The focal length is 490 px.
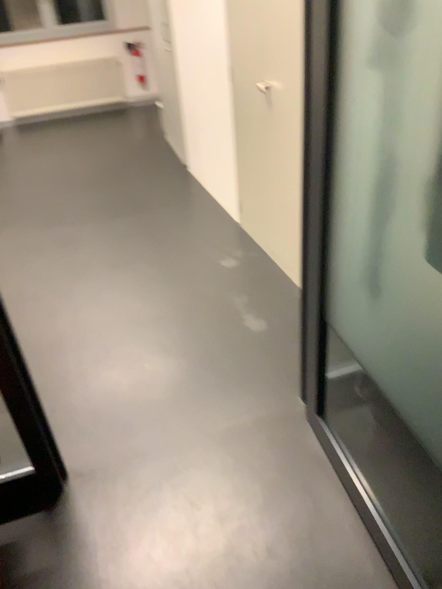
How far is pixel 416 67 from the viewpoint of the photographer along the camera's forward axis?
32.8 inches

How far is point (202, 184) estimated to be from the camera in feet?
14.0

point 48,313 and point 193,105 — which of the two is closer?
point 48,313

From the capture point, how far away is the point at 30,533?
5.12 feet

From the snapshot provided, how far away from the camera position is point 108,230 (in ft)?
11.7

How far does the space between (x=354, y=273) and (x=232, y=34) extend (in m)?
2.17

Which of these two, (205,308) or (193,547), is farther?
(205,308)

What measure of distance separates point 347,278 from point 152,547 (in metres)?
0.99

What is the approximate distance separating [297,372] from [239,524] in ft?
2.40

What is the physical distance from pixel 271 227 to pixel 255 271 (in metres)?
0.28

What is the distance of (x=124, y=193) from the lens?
4.25 meters

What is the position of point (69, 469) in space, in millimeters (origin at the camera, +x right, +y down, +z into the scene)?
(-536, 644, 1751)

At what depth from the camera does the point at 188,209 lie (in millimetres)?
3807

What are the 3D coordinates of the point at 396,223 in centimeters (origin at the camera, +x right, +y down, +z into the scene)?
(37, -14, 104)

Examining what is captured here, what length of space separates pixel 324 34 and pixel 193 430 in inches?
57.5

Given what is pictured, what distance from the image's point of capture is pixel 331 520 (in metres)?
1.50

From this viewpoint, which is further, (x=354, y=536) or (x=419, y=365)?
(x=354, y=536)

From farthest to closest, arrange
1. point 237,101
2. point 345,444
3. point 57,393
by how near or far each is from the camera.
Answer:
1. point 237,101
2. point 57,393
3. point 345,444

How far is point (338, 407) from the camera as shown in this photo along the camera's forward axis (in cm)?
188

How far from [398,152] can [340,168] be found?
23cm

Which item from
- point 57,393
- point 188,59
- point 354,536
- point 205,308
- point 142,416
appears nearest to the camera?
point 354,536

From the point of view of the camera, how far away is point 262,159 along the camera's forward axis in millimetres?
2830

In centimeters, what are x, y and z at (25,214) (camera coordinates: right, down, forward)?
(-158, -60, 400)
